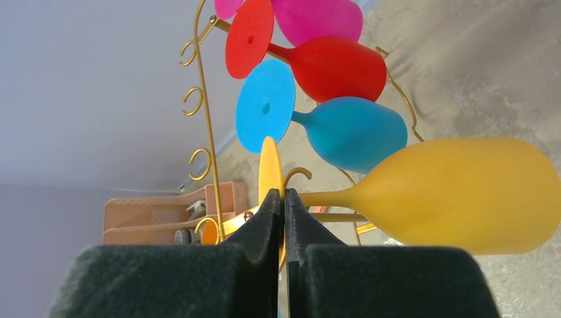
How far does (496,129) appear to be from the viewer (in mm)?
395

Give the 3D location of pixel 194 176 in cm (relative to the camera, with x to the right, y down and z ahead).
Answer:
(-31.4, 4.4, 98.3)

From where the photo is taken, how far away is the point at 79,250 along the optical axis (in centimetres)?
84.2

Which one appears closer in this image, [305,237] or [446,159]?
[305,237]

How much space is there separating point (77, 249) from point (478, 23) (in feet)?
3.604

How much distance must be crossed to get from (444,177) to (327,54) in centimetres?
18.9

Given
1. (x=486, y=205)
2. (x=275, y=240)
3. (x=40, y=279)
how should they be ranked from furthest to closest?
(x=40, y=279), (x=486, y=205), (x=275, y=240)

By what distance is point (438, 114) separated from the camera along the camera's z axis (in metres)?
0.453

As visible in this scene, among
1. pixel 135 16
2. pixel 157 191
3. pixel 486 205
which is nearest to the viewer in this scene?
pixel 486 205

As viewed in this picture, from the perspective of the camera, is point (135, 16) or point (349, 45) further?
point (135, 16)

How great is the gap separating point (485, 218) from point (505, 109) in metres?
0.316

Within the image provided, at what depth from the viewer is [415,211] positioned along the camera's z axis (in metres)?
0.162

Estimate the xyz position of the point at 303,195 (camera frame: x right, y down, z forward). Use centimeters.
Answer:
(1.0, 1.9, 17.1)

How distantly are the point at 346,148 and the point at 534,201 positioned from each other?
13.9 cm

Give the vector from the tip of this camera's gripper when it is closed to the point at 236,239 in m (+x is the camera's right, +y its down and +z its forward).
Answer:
(-0.013, 0.007, -0.067)

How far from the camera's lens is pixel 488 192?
6.22 inches

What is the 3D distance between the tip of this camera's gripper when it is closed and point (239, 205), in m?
0.640

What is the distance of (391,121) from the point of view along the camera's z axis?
0.295 metres

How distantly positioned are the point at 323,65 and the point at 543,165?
20.1 centimetres

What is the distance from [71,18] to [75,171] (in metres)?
0.530

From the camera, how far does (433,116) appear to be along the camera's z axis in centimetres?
45.7

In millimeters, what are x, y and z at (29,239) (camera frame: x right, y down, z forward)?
(-705, 208, 780)

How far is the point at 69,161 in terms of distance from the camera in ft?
2.564

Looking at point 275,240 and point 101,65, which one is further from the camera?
point 101,65

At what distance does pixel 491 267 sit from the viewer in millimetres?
381

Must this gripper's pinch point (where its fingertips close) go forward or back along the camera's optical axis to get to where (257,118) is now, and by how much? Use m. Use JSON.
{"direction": "forward", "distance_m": 0.082}

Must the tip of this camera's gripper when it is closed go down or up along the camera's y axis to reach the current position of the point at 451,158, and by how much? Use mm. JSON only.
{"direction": "up", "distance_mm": 19}
